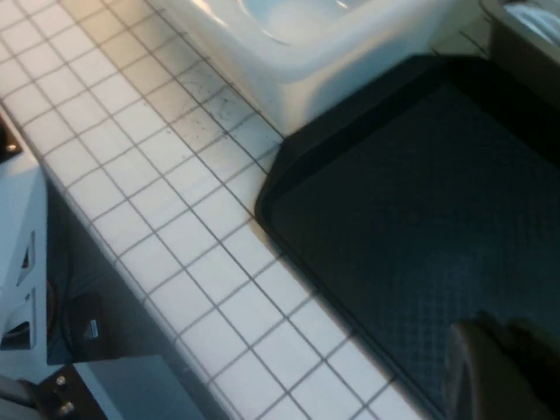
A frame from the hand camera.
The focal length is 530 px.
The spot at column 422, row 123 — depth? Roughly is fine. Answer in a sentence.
The spot at column 422, row 123 lies at roughly 20 inches from the camera.
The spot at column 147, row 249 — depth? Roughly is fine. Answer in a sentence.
The spot at column 147, row 249 lies at roughly 18 inches from the camera.
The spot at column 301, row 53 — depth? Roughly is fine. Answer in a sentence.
The spot at column 301, row 53 lies at roughly 15 inches from the camera.
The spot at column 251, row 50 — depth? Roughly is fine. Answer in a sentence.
The spot at column 251, row 50 lies at roughly 15 inches from the camera.
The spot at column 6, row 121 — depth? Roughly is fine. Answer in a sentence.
The spot at column 6, row 121 lies at roughly 20 inches from the camera.
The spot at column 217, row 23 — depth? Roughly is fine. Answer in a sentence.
The spot at column 217, row 23 lies at roughly 16 inches from the camera.
